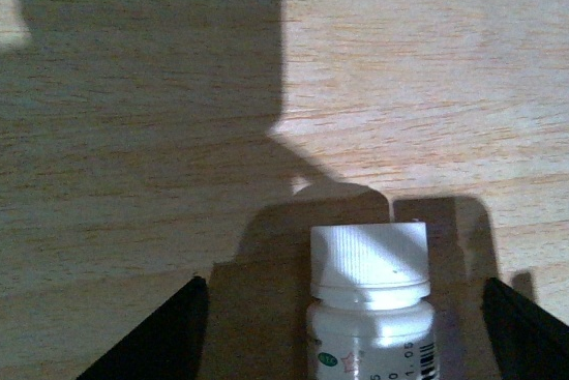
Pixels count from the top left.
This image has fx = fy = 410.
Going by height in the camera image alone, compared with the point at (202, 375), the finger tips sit higher.
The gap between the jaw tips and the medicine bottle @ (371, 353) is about 21 millimeters.
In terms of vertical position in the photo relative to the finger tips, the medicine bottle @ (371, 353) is further down.
